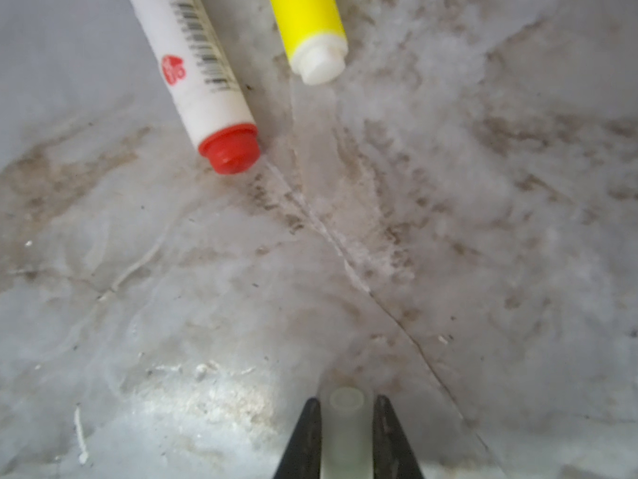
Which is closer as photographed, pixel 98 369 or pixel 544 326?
pixel 544 326

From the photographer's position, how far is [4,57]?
100 mm

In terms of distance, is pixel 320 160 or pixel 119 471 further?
pixel 119 471

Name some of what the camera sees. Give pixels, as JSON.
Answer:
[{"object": "clear pen cap", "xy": [345, 443]}]

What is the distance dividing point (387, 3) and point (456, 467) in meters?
0.13

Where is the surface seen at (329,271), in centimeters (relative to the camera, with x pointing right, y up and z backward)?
(0.4, -0.9, -9.4)

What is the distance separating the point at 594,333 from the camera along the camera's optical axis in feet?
0.28

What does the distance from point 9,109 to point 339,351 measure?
4.67 inches

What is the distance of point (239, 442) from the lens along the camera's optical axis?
0.341 feet

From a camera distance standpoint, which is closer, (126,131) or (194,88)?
(194,88)

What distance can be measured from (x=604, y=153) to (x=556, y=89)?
2.1cm

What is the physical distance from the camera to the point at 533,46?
79 millimetres

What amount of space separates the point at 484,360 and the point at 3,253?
0.492ft

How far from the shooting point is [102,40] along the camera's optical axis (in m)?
0.10

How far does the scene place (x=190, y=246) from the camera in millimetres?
99

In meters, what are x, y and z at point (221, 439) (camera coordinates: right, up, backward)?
(-0.030, -0.059, -0.105)

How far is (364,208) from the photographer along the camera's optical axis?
0.09 metres

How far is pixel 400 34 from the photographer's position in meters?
0.08
